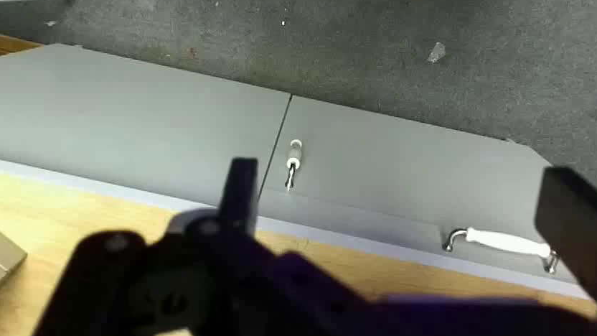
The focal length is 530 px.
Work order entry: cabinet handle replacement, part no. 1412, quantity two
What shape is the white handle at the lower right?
It is a long bar with metal ends that bend toward the panel.

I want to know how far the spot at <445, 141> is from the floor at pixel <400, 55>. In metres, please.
0.29 m

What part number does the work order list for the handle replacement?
Part no. 1412

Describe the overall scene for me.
A wrist or gripper camera looks down at a grey panelled surface with handles, set between a light wood surface and a dark grey, speckled area. Dark, blurry gripper parts fill much of the foreground along the bottom and right. Part of a brown, box-like object shows at the left edge.

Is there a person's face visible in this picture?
No, there isn't.

